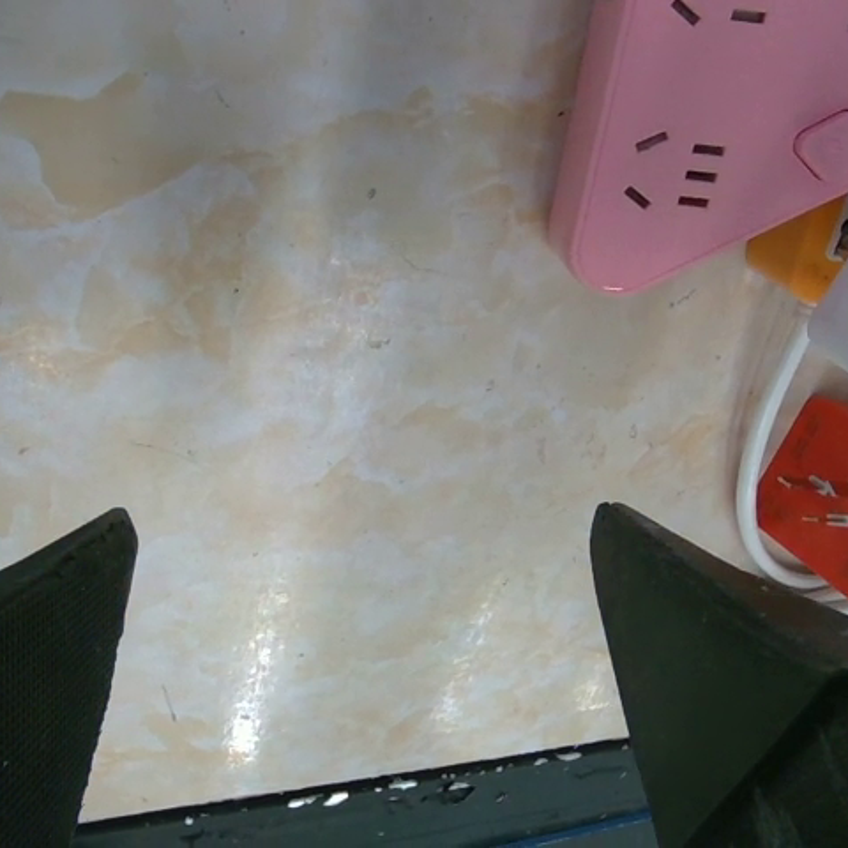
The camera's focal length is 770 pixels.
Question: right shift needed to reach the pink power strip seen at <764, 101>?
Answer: Yes.

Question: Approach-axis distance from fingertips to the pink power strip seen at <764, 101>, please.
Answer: About 91 millimeters.

